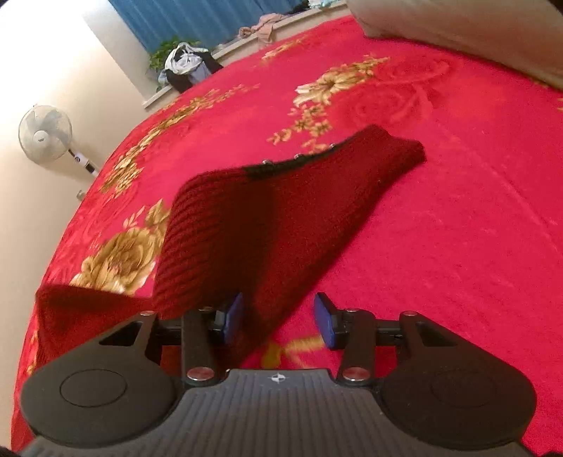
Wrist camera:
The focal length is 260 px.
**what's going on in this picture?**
a dark red piece of cloth is lying on a bright red sheet with a gold floral pattern, with a pale wall behind it.

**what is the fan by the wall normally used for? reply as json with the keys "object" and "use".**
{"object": "fan", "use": "moving air to cool a room"}

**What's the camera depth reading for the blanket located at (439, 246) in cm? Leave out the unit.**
15.0

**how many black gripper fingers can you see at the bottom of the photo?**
there are two black gripper fingers.

